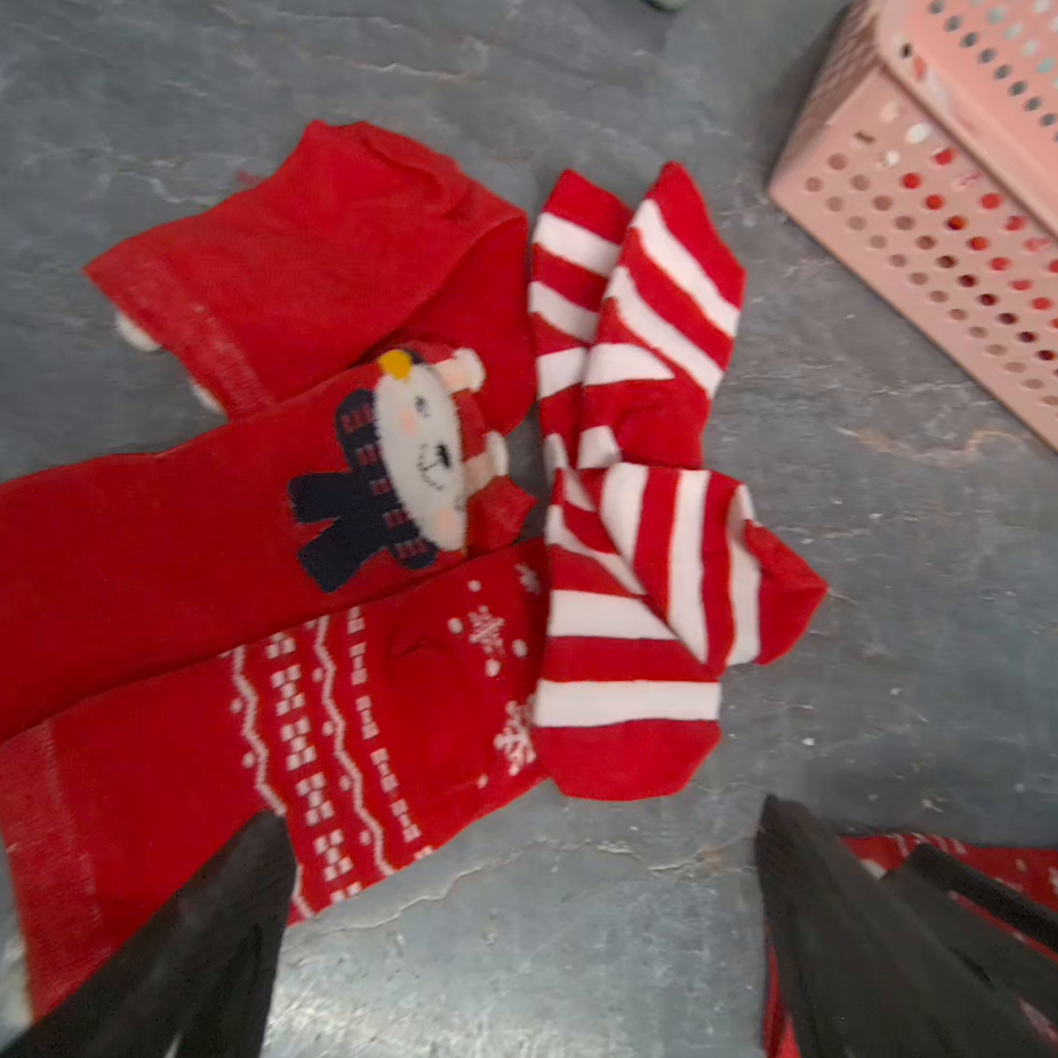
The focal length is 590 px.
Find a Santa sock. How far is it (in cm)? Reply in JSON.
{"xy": [356, 725], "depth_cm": 19.6}
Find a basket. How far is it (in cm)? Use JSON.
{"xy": [979, 93], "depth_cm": 38.9}
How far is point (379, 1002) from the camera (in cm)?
18.8
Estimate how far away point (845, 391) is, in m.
0.308
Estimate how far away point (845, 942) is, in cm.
7.1
